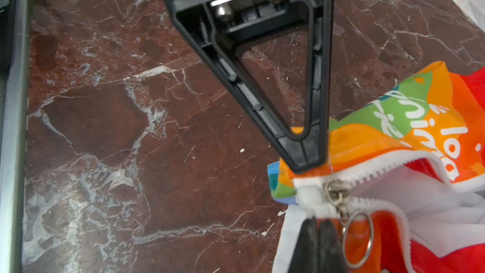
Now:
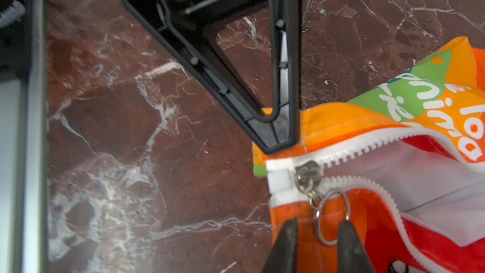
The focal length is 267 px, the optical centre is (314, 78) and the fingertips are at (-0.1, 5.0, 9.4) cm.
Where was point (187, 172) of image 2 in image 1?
[173, 176]
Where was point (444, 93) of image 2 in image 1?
[428, 114]
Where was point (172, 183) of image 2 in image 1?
[157, 187]
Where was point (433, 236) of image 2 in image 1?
[419, 248]
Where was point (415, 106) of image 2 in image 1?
[403, 124]
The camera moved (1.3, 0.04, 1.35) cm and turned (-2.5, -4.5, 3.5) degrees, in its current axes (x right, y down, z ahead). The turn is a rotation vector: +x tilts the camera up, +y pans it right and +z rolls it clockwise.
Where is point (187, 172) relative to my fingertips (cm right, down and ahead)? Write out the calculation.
Same point in image 1: (173, 176)
Lens distortion: small
Without the rotation = (173, 176) rotated by (2.5, 4.5, -3.5) degrees = (206, 167)
Parallax in x = 206 - 187 = 19 px
Pixels from centre = 206 - 314 = -108 px
Depth = (focal length × move right - pixels from centre × move ahead) / parallax = (267 × 1.3 - (-108) × 1.35) / 19 = (347.1 - (-145.8)) / 19 = 492.9 / 19 = 25.9 cm
Right of the camera ≈ -12.3 cm
Down from the camera ≈ 8.5 cm
From the fingertips = (right, down, depth) - fingertips = (-12.3, 8.5, 25.9) - (-0.1, 5.0, 9.4) = (-12.2, 3.5, 16.5) cm
Is that point where the fingertips would close? no
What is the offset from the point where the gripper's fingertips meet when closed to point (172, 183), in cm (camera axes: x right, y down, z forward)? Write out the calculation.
Same point in image 1: (157, 187)
Lens distortion: small
Without the rotation = (157, 187) rotated by (2.5, 4.5, -3.5) degrees = (192, 178)
Parallax in x = 192 - 172 = 20 px
Pixels from centre = 192 - 314 = -122 px
Depth = (focal length × move right - pixels from centre × move ahead) / parallax = (267 × 1.3 - (-122) × 1.35) / 20 = (347.1 - (-164.7)) / 20 = 511.8 / 20 = 25.6 cm
Right of the camera ≈ -13.6 cm
Down from the camera ≈ 9.4 cm
From the fingertips = (right, down, depth) - fingertips = (-13.6, 9.4, 25.6) - (-0.1, 5.0, 9.4) = (-13.5, 4.4, 16.2) cm
Is that point where the fingertips would close? no
